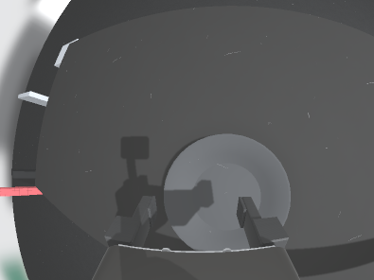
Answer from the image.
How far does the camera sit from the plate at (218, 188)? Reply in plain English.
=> About 9.0 inches from the camera.
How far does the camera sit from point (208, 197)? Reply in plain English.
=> About 9.1 inches from the camera.
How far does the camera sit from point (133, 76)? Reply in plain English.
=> About 12.5 inches from the camera.
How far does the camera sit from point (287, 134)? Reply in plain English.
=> About 8.2 inches from the camera.
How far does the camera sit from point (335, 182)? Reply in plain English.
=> About 6.8 inches from the camera.
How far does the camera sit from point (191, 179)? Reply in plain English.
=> About 9.5 inches from the camera.
